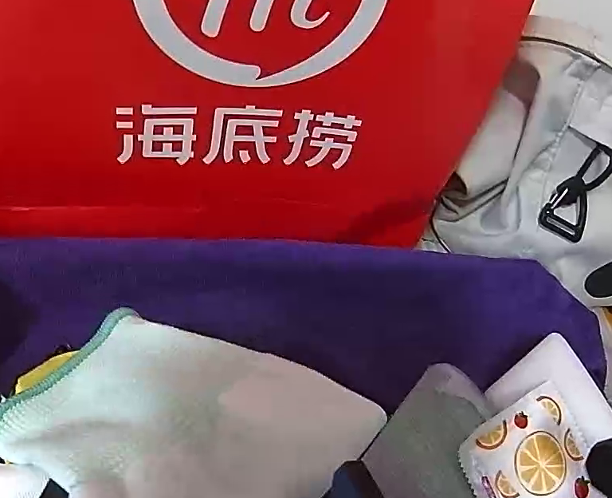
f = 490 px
What is the range offset of the surface at [582, 290] behind the surface at [535, 365]? In cm, please. Round it.
9
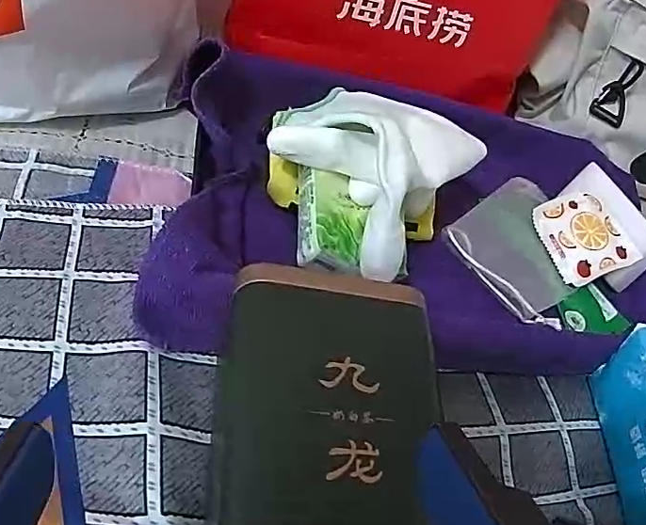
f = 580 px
What is the range offset of the surface at [140, 124] behind the surface at [482, 324]? In cm, please. Round it.
8
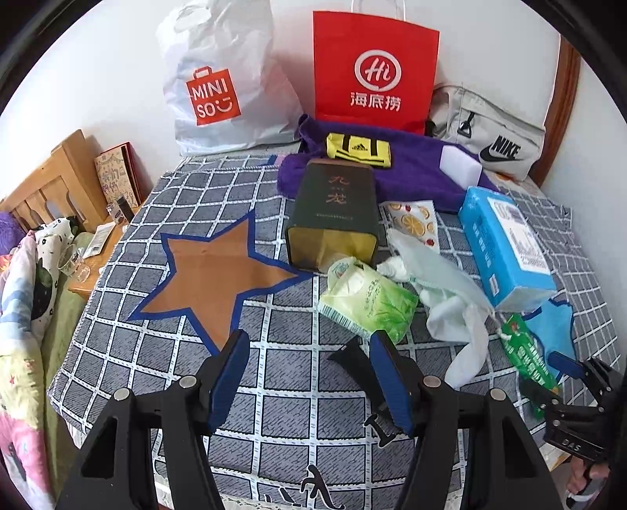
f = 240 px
What is the range offset of the surface at [232, 104] behind the surface at [289, 261]? In cm, please. Round it.
6
